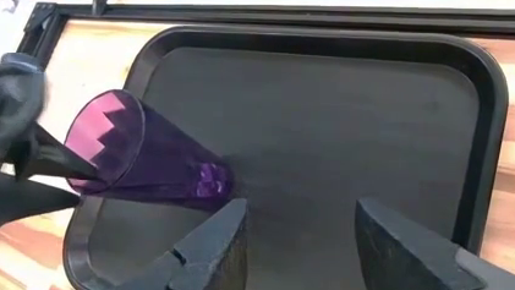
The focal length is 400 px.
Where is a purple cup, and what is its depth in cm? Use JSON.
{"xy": [157, 168], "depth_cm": 33.5}
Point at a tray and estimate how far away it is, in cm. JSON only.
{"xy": [344, 115], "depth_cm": 41.4}
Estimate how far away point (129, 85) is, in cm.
54.4
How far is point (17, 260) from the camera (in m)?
0.563
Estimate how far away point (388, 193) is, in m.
0.370
